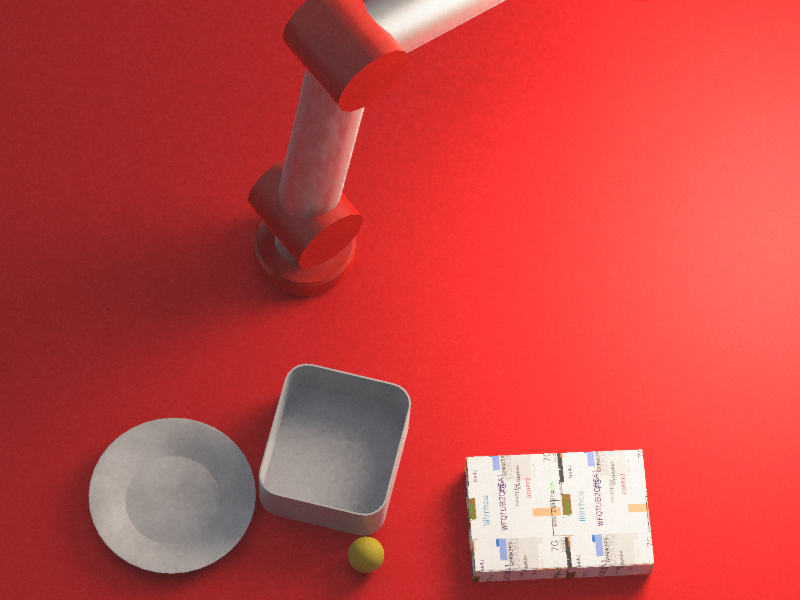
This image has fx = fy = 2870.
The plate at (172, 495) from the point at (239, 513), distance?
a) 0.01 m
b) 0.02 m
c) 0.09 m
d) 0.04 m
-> c
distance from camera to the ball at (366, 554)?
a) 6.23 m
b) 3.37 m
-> b
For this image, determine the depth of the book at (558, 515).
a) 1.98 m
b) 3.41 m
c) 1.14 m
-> b
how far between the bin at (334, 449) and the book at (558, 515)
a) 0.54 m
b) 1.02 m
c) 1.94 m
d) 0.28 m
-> d
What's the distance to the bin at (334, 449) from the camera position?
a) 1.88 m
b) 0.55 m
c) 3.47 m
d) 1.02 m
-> c
